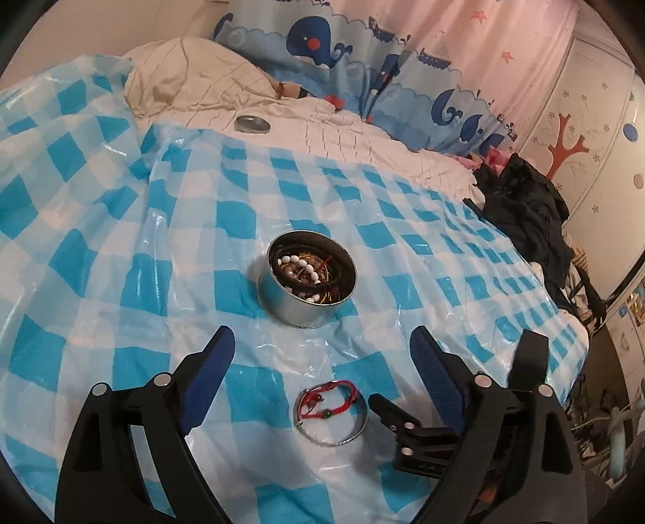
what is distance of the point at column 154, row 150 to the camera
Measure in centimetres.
Around 31.6 cm.
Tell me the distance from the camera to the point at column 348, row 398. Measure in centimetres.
Somewhere near 20.4 cm.
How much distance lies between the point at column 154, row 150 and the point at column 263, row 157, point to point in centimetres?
~22.6 cm
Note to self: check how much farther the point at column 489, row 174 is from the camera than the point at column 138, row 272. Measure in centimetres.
The point at column 489, row 174 is 79.9 cm farther back.
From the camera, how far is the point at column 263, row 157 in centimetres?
About 47.4 cm.
